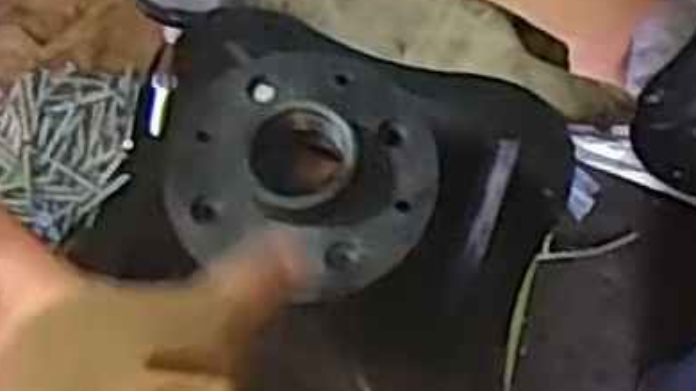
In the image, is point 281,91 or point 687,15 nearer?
point 281,91

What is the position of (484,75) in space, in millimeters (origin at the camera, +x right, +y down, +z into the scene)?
(59, -52, 549)

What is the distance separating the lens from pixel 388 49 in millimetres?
551

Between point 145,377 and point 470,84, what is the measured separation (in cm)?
26.1

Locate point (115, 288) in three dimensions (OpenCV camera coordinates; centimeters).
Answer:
(-6.8, 2.7, 36.9)

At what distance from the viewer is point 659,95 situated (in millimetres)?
732

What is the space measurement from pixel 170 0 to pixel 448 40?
24.8 cm

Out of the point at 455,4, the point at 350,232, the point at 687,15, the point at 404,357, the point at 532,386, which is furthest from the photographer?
the point at 687,15

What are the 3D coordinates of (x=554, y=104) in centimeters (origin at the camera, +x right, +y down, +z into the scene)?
(9.1, -4.0, 55.6)

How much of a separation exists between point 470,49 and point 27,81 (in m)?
0.189

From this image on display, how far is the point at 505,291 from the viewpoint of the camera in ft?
1.710

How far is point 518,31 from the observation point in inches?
22.81

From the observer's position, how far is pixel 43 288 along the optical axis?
0.367m

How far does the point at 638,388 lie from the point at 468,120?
285mm

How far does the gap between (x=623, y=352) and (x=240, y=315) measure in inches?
17.91

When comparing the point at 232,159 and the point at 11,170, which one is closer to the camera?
the point at 232,159

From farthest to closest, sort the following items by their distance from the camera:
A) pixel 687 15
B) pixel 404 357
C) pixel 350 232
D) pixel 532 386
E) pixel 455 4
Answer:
pixel 687 15, pixel 532 386, pixel 455 4, pixel 404 357, pixel 350 232

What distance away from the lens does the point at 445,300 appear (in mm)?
517

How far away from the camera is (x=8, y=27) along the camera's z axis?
21.65 inches

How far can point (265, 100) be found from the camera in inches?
18.59

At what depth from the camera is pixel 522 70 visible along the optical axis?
55.2 cm

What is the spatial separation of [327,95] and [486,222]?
0.316ft

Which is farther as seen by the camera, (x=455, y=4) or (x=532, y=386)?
(x=532, y=386)
